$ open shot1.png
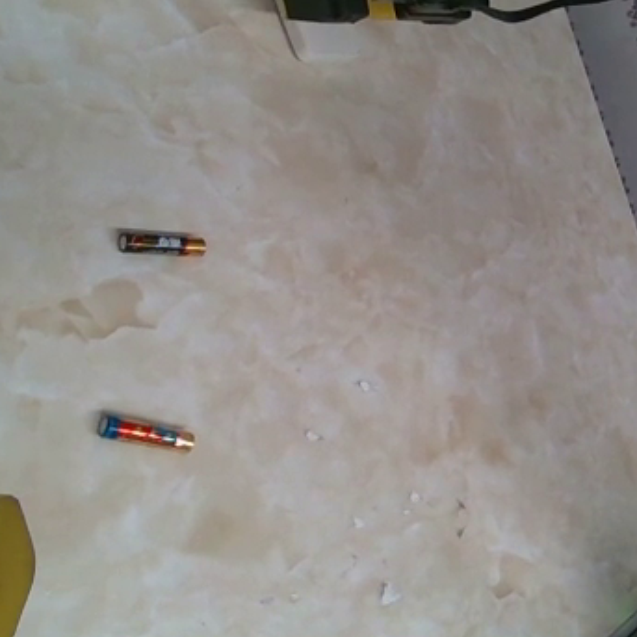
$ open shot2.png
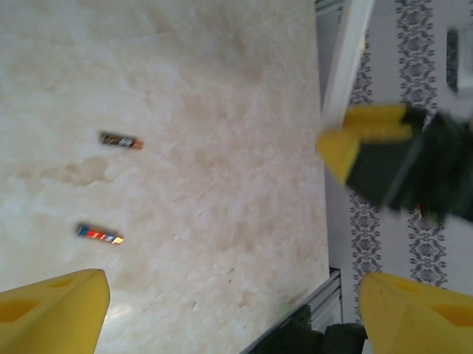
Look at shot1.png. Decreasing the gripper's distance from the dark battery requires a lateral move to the left.
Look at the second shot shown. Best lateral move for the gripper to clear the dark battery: right.
